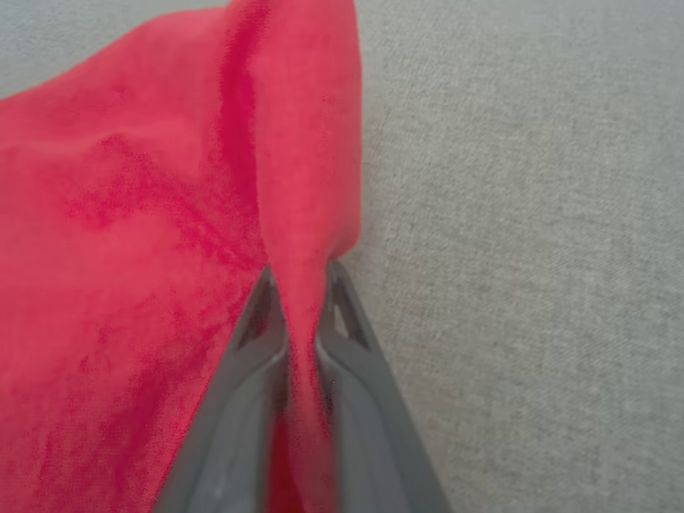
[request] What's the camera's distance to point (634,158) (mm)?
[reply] Roughly 170 mm.
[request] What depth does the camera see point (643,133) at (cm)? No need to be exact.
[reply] Roughly 18 cm.
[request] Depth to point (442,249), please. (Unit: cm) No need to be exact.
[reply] Roughly 15 cm.
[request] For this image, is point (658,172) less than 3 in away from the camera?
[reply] No.
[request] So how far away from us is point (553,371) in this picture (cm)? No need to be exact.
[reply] Roughly 13 cm.
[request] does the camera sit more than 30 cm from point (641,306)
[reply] No.
